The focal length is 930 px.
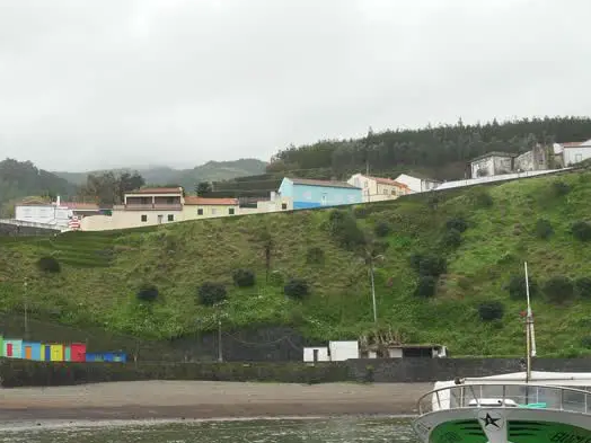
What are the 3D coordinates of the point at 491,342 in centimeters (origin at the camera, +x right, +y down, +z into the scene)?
(1556, 983, 7829)

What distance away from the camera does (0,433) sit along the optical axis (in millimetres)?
37799

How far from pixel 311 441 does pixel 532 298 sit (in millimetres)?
49995

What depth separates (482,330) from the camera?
80.3 meters

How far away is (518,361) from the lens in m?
62.7

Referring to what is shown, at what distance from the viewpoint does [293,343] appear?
7762cm

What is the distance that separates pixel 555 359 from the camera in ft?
230

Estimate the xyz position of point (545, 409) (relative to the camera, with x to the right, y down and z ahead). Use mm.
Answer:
(4253, 3273, 16844)

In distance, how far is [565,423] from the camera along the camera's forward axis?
16.9 m

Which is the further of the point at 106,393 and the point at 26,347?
the point at 26,347

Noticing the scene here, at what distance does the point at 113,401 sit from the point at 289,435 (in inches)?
581

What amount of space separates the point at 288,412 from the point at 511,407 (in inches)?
1389

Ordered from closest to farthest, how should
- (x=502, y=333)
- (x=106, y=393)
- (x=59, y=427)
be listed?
(x=59, y=427) → (x=106, y=393) → (x=502, y=333)

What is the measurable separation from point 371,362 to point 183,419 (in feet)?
74.6

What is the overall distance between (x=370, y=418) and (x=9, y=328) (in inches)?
1439

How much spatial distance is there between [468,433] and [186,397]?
38.9 metres

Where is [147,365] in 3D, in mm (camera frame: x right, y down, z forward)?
(-10174, 9914, 62801)

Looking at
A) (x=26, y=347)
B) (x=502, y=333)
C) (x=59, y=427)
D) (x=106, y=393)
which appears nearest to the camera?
(x=59, y=427)

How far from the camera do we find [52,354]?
219 ft

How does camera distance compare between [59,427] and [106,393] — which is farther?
[106,393]

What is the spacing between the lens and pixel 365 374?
66098 millimetres

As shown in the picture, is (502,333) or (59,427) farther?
(502,333)

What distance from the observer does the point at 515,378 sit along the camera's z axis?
19274 millimetres
